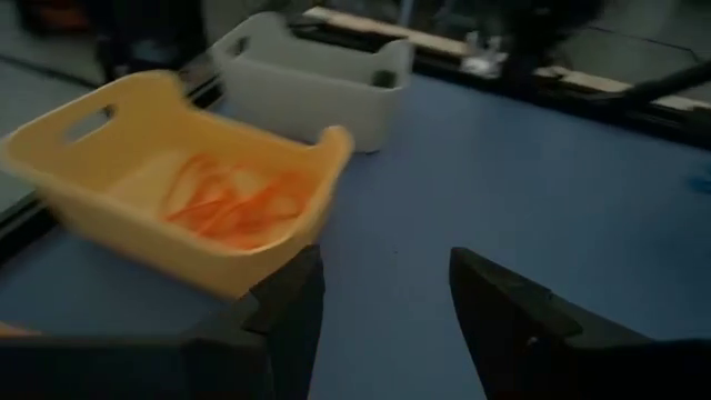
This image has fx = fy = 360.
TCP correction for the grey bin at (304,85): left 6.2 cm / up 4.4 cm
required lateral move for the yellow basket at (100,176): left
forward gap from fingertips along the approach axis to the grey bin: 26.6 cm
